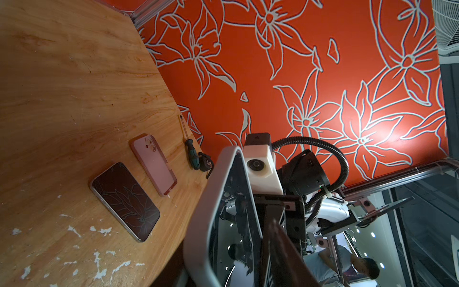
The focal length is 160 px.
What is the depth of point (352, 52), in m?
0.594
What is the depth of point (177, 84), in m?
0.707
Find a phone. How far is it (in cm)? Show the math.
Pixel: (115, 186)
Edges: (103, 172), (151, 232)
Apparent span = √((151 − 103)² + (232 − 172)²) = 77 px
Real span ≈ 14.6 cm
Depth = focal length × real span ÷ apparent span = 160 × 14.6 ÷ 77 = 30.3 cm
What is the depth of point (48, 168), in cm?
23.3
